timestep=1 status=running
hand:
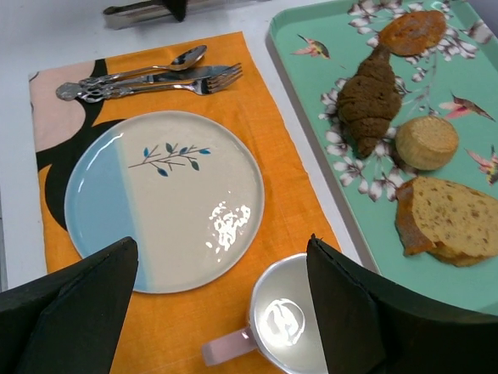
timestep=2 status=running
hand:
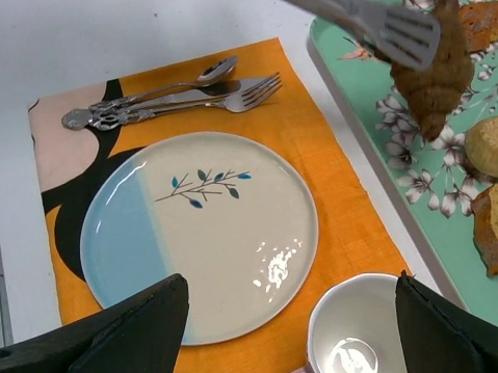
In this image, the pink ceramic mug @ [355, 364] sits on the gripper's right.
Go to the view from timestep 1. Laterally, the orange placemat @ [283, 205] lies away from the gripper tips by 56 mm to the right.
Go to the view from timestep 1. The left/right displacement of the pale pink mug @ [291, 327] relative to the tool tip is 57 mm to the right.
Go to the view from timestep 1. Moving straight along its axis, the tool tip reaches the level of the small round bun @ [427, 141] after 202 mm.
